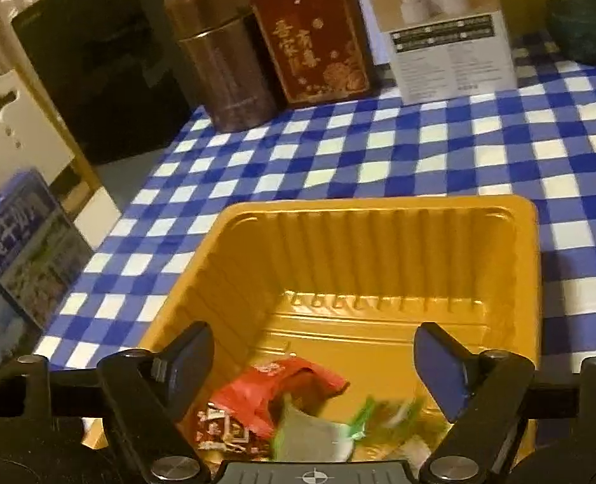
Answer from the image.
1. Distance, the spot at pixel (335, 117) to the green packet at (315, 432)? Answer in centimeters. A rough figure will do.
39cm
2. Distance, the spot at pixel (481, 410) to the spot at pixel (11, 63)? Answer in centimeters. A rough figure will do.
230cm
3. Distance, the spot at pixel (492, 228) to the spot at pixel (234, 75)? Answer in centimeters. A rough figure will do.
40cm
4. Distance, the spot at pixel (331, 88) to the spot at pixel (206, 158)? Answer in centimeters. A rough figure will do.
18cm
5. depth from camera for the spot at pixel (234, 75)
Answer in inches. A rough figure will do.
22in
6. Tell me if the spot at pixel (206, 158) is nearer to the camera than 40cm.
no
